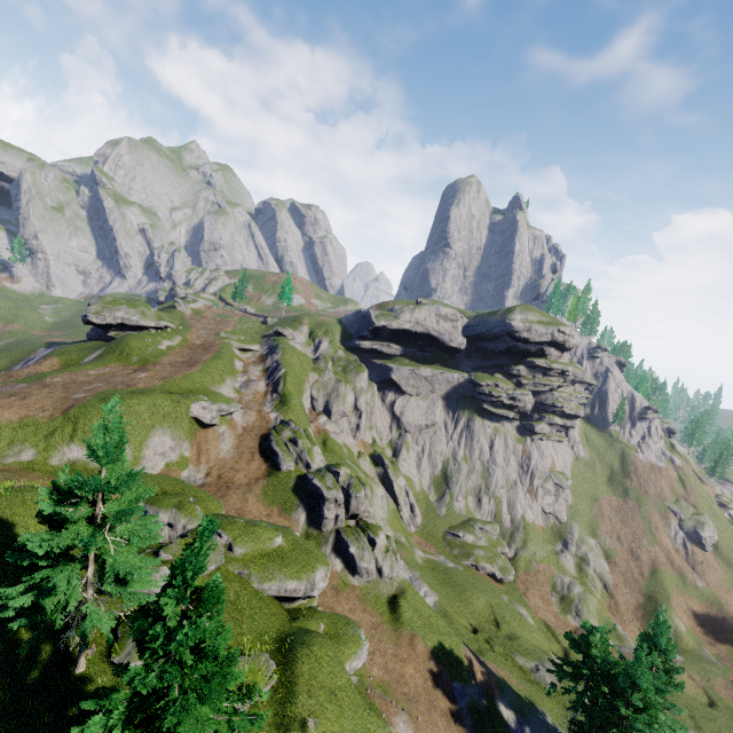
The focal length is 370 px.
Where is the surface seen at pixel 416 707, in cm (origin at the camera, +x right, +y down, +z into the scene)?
(378, 2587, 2783)

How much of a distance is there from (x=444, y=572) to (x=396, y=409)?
29.4 meters

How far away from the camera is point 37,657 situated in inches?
663

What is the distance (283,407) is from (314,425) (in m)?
10.3

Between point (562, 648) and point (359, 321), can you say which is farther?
point (359, 321)

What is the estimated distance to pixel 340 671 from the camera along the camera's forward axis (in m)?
19.9

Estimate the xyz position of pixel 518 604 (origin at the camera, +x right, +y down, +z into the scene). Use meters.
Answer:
(21.98, 34.43, 53.09)

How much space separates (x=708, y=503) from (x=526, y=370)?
1876 inches

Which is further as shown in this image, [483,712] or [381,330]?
[381,330]

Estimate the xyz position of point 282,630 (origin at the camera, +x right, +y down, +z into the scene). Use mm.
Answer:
(-4974, 15599, 21656)

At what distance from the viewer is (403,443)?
2771 inches

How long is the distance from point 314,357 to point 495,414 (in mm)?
37856

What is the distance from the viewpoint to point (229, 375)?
54.4 meters

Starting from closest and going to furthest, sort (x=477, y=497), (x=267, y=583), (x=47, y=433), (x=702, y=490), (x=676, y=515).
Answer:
(x=267, y=583)
(x=47, y=433)
(x=477, y=497)
(x=676, y=515)
(x=702, y=490)

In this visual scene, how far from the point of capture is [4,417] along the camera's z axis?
114 ft

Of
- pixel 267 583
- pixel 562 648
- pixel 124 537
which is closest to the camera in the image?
pixel 124 537

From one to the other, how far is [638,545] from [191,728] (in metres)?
83.4

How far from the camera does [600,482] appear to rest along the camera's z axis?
252 ft

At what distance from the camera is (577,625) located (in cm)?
5419

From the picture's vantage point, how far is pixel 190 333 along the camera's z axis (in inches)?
2469

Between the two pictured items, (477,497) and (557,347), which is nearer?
(477,497)

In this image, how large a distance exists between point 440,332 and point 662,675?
184 ft

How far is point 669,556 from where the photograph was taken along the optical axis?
67.2 m
